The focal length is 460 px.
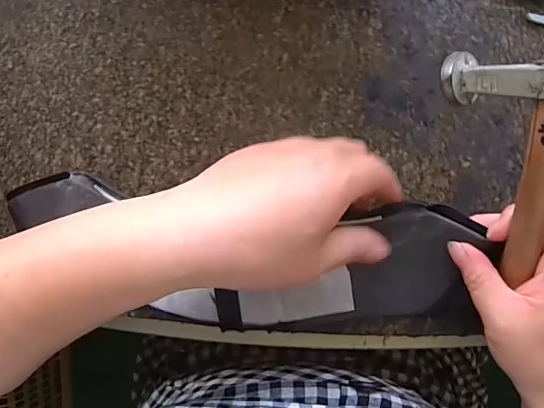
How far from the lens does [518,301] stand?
9.32 inches

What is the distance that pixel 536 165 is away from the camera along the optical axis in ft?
0.71

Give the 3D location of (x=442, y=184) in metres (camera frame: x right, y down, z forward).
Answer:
(0.117, -0.012, 0.304)

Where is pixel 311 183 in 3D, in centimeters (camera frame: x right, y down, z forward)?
(1.8, -0.9, 21.1)

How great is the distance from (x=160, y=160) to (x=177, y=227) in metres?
0.13

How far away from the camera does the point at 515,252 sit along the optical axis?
246 millimetres

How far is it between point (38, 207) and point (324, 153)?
19.9 cm

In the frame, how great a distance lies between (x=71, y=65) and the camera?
32.1 cm

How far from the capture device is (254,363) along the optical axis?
13.34 inches

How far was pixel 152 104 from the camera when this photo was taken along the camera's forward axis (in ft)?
1.03

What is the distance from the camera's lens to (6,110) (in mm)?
323

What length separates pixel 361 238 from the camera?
25.2cm

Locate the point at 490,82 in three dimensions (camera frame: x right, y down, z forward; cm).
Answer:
(11.8, -6.5, 22.4)

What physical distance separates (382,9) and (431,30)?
0.130 feet

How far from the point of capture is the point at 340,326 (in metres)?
0.30
